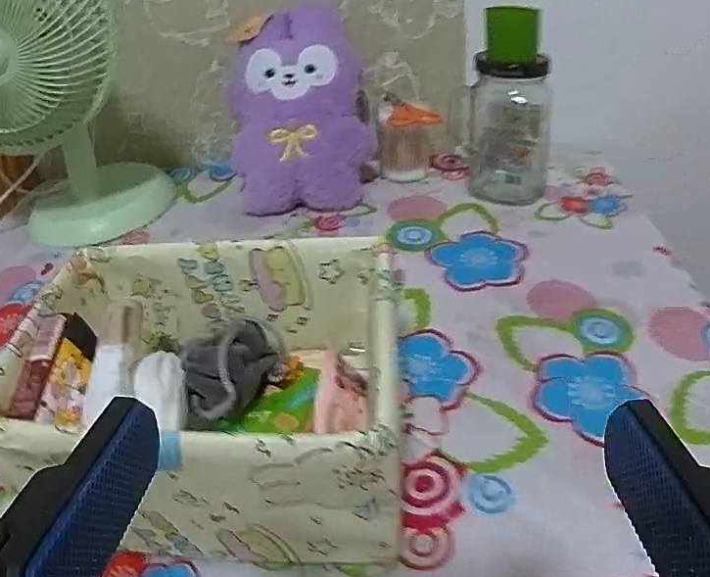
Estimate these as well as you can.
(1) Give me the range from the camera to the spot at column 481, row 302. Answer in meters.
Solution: 0.445
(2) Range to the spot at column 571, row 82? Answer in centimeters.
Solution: 63.9
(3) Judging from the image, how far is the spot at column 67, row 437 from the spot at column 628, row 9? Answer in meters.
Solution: 0.676
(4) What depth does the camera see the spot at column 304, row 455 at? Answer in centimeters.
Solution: 21.9
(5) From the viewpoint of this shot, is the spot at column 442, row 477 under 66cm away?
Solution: Yep.
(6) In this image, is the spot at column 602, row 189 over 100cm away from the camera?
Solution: Nope.
